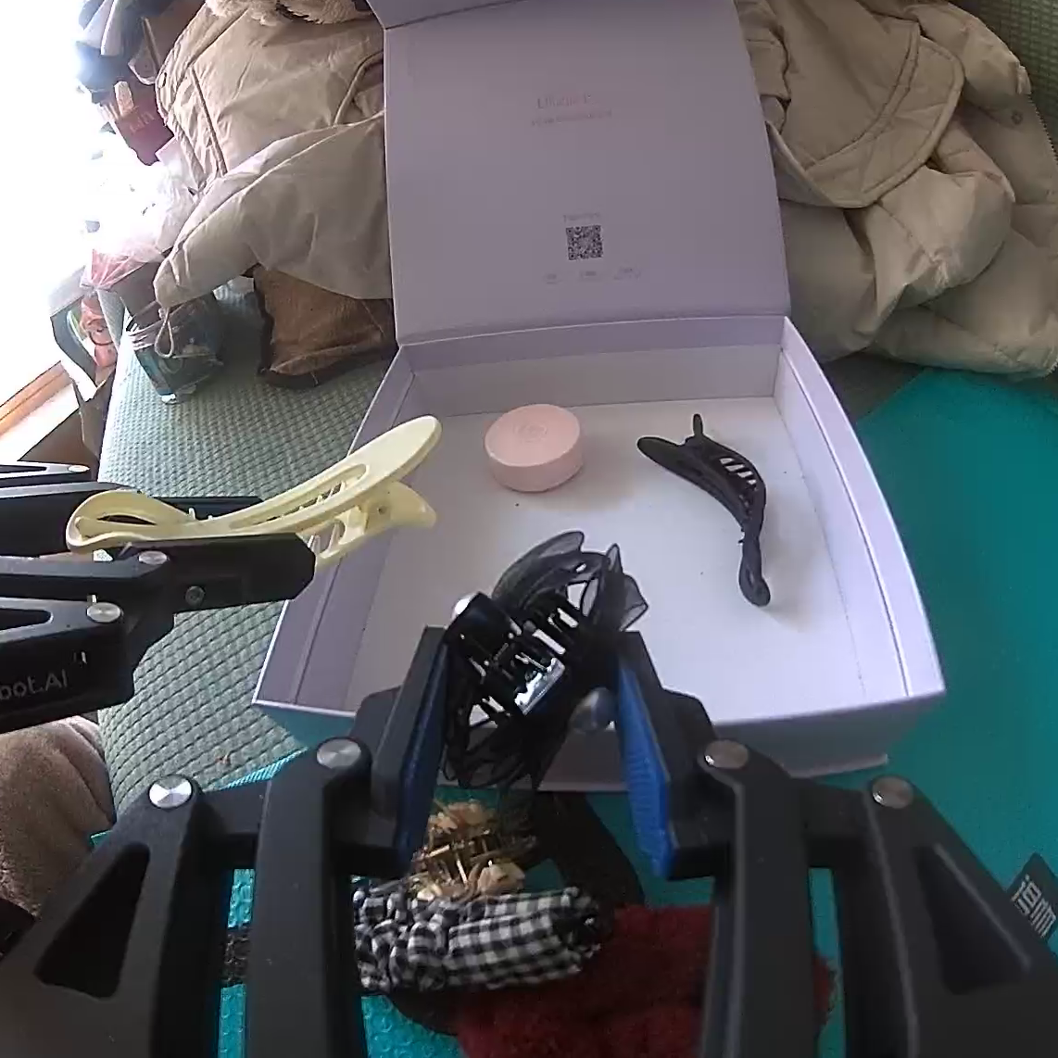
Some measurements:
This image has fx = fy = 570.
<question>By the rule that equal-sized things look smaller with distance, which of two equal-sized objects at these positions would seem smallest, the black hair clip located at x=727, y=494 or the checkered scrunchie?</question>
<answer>the black hair clip</answer>
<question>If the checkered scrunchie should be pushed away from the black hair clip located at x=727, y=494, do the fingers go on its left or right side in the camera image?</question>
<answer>right</answer>
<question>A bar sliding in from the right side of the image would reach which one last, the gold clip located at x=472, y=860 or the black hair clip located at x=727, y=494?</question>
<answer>the gold clip</answer>
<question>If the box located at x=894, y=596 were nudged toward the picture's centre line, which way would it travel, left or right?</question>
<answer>left</answer>
